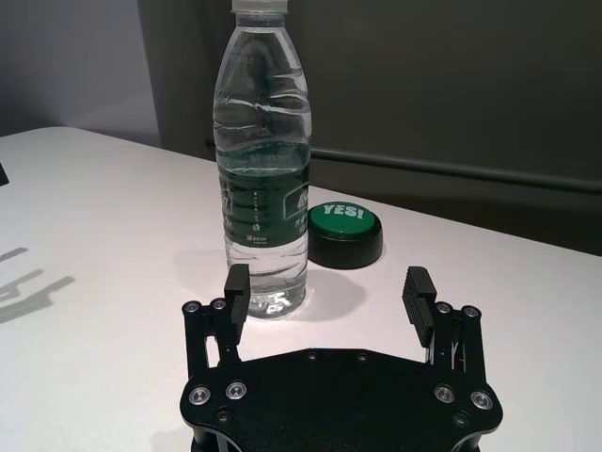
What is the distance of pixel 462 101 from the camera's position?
776mm

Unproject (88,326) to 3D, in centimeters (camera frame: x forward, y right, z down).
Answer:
(28.3, -16.5, 7.4)

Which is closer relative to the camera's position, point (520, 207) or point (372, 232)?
point (372, 232)

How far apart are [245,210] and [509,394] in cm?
21.1

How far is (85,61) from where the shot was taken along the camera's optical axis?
0.632 metres

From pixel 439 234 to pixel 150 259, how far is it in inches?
12.00

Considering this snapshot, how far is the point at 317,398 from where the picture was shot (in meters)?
0.100

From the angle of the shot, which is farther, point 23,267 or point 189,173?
point 189,173

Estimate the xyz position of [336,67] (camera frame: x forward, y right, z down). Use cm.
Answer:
(83.7, 7.5, -36.8)

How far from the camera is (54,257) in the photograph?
1.172 feet

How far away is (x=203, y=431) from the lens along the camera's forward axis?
0.096m

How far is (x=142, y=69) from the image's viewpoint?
600 millimetres

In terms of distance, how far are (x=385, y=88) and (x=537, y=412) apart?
729mm

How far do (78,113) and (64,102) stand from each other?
32mm

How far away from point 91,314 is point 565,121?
861 millimetres

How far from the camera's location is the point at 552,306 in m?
0.316

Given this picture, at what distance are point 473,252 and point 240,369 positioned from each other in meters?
0.337

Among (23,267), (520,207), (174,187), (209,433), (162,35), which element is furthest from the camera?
(520,207)

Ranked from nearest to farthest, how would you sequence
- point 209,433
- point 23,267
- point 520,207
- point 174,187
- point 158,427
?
point 209,433 < point 158,427 < point 23,267 < point 174,187 < point 520,207

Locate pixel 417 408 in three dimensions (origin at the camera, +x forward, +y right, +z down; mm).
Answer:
(98, 30, 47)

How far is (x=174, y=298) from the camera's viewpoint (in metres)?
0.312

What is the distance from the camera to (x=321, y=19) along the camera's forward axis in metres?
0.799
